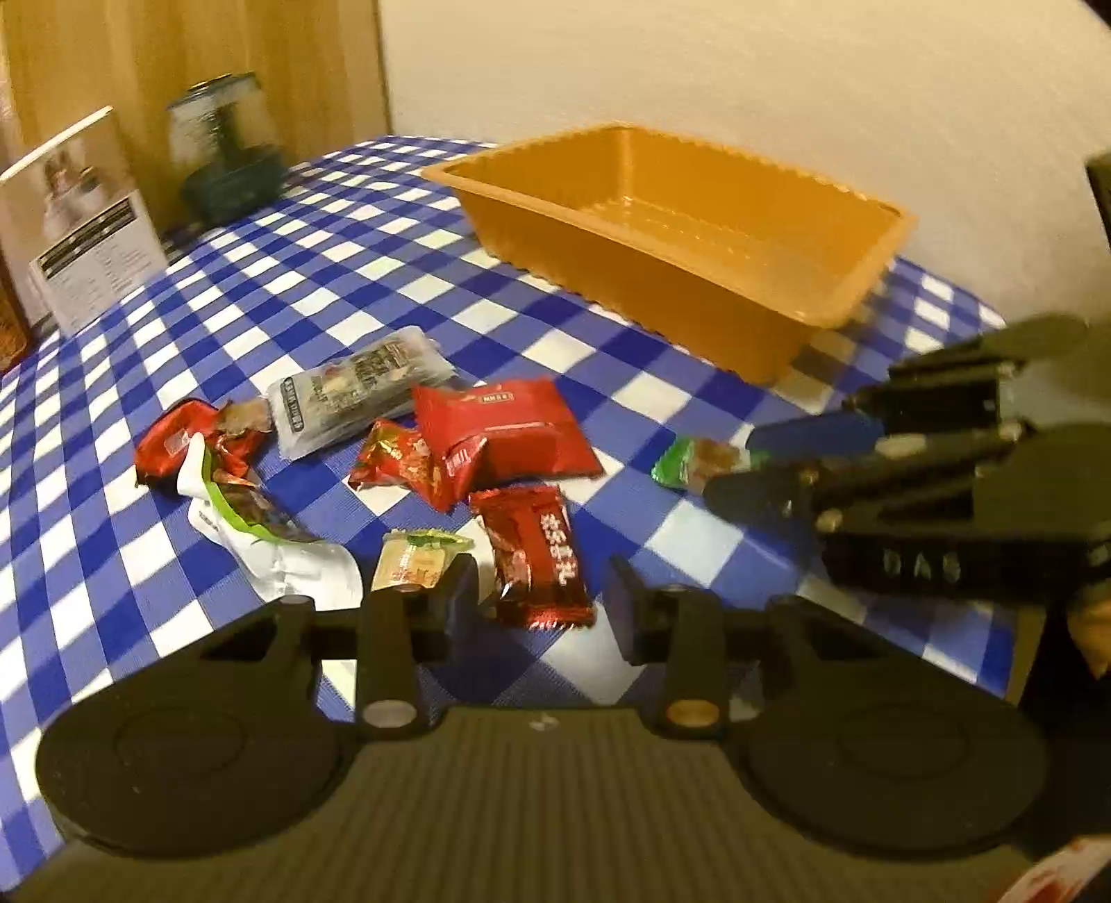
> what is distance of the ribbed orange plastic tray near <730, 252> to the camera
13.4 inches.
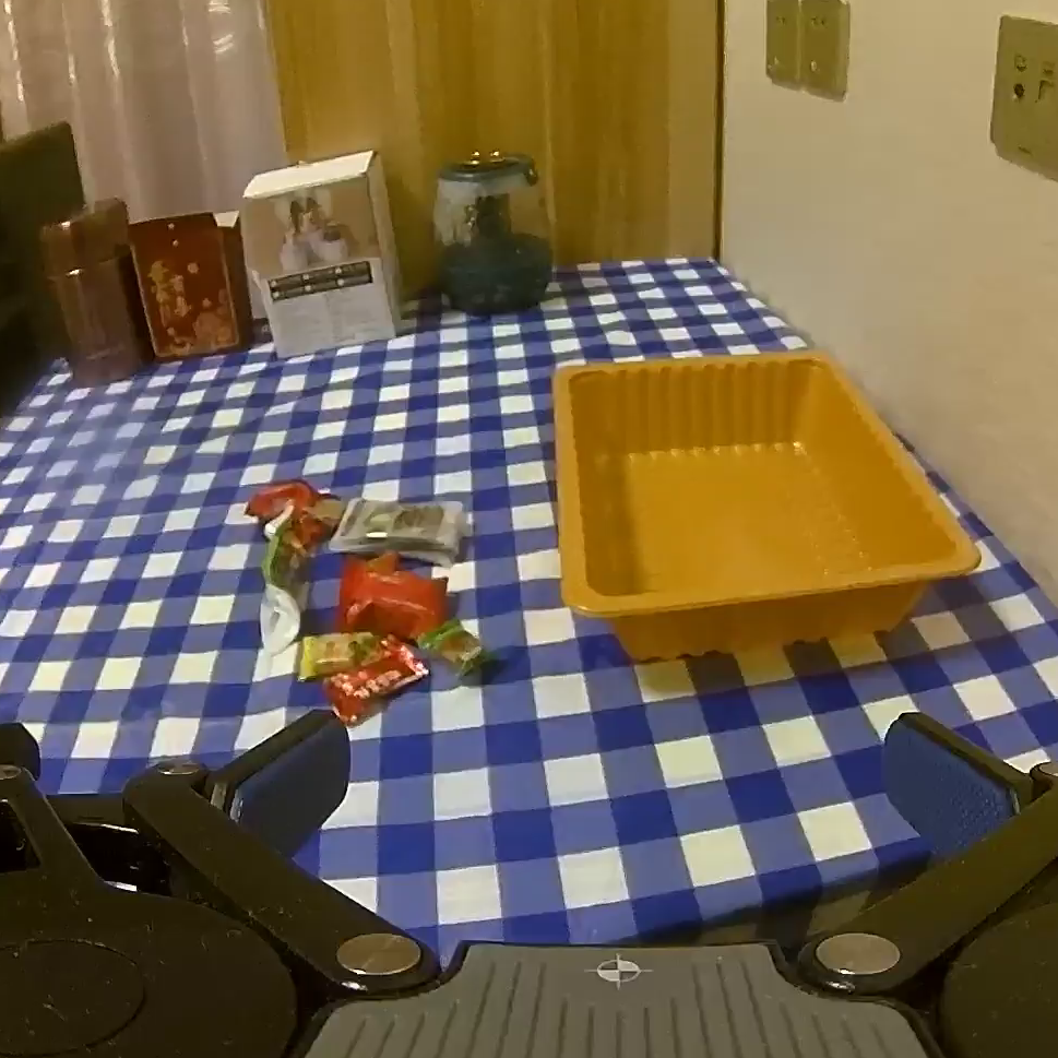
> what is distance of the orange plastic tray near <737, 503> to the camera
22.1 inches.
